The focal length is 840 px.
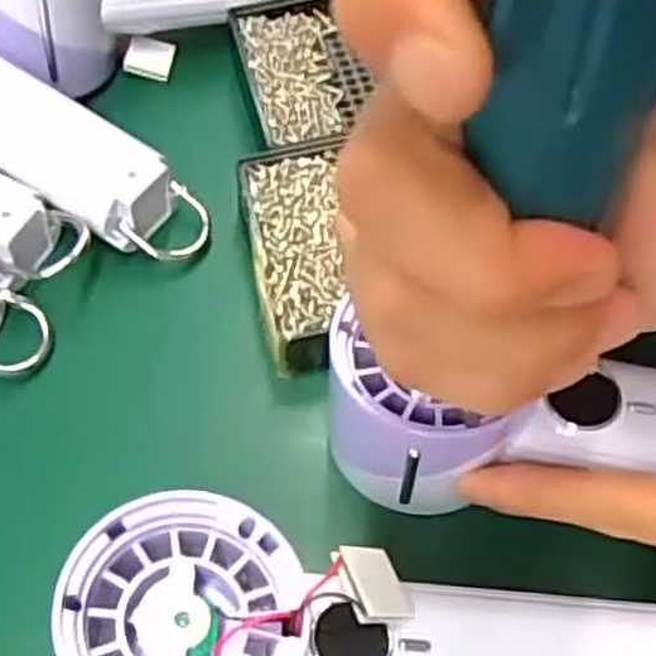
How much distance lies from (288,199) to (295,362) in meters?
0.067

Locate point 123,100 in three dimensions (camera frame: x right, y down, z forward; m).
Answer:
(-0.095, -0.103, 0.397)

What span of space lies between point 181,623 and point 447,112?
0.145 metres

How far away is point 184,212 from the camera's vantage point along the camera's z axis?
1.164 ft

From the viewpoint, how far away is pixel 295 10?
39.9 cm

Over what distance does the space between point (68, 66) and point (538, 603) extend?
0.957 ft

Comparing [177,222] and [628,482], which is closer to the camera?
[628,482]

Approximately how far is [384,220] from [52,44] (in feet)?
0.871

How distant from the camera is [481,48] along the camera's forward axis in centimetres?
12.2

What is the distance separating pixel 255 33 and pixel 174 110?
1.93 inches

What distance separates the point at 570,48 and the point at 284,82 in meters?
0.260

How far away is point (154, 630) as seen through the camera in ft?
0.679

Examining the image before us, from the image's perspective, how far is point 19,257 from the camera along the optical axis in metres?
0.319

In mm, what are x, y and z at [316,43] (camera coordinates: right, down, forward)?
(-7, -123, 390)

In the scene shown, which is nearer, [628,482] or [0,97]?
[628,482]

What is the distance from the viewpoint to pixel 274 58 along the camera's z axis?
38.0 centimetres

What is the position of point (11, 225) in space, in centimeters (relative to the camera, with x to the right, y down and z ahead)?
(-12.0, -3.8, 31.7)

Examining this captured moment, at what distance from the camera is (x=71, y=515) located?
32.1cm

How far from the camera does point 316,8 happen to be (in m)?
0.401

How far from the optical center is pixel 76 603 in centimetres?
20.1
